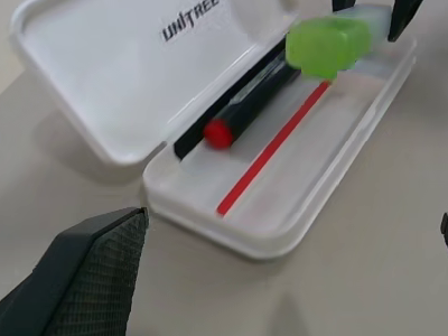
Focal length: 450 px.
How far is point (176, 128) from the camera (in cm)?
26.5
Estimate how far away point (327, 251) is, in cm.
20.3
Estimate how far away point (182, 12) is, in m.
0.27
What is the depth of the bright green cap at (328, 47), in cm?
21.2
